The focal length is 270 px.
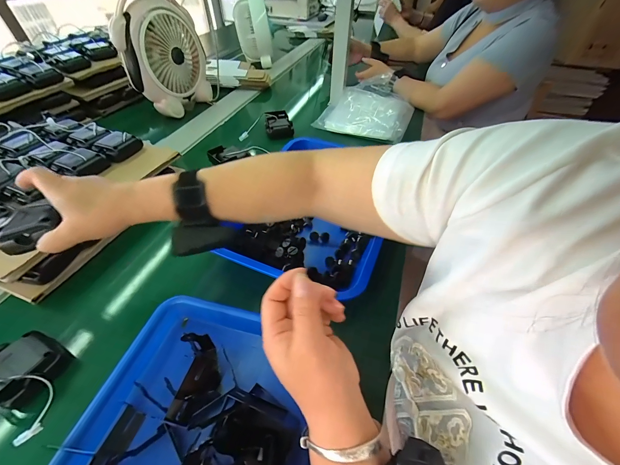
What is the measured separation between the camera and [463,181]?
203mm

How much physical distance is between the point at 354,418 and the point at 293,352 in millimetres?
72

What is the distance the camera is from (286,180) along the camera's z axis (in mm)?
313

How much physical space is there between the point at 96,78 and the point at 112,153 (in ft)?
1.522

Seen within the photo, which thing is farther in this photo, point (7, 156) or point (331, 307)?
point (7, 156)

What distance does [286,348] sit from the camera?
0.686 feet

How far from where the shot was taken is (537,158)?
0.553 feet

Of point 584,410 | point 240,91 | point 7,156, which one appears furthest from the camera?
point 240,91

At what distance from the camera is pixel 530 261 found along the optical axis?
171mm

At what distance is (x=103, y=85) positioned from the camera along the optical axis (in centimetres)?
79.8

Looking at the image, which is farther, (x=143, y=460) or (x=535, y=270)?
(x=143, y=460)

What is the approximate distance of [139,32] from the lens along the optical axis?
25.57 inches

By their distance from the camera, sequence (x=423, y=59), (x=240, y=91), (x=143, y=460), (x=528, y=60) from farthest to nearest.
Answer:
1. (x=423, y=59)
2. (x=240, y=91)
3. (x=528, y=60)
4. (x=143, y=460)

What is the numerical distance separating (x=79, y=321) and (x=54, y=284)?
0.081 metres

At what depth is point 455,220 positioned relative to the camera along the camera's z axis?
0.669 ft

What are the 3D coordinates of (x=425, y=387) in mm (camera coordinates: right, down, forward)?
(109, 147, 252)

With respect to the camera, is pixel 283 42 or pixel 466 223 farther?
pixel 283 42

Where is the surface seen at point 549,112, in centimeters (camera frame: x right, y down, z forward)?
(147.8, -74.1, 165.0)

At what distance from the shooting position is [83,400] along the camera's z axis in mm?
357

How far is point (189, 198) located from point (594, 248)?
32.6 cm

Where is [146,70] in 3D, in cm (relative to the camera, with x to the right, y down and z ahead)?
(-41.7, -41.3, 68.0)

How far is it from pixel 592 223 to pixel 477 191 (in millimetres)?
61

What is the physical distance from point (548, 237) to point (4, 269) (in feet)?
1.920
